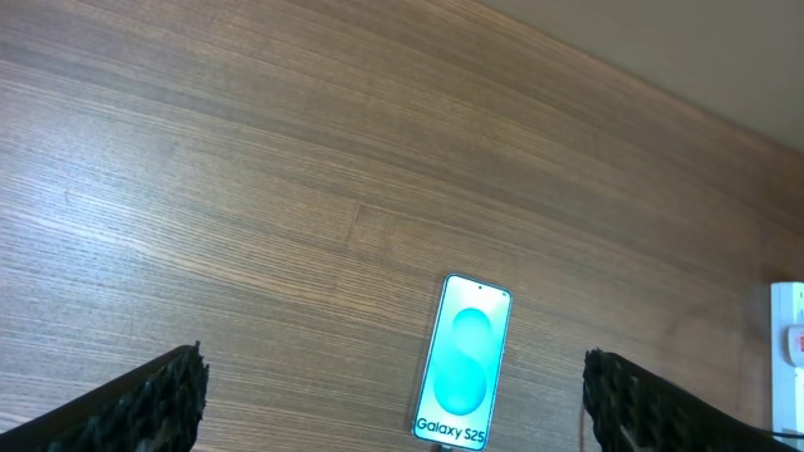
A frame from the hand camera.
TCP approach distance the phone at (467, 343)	21.9 cm.
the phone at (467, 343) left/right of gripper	Right.
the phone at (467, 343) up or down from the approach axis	Down.
